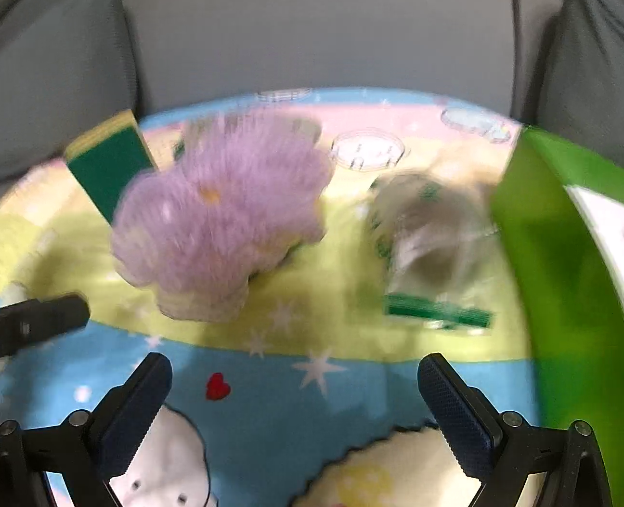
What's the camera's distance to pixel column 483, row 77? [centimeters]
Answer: Approx. 39 centimeters
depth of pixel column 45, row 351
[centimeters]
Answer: Approx. 15 centimeters
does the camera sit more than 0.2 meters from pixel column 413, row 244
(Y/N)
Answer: N
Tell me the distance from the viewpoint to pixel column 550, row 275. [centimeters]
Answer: Approx. 12 centimeters
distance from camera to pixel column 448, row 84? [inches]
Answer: Approx. 16 inches
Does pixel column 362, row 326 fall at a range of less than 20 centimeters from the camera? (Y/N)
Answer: Y
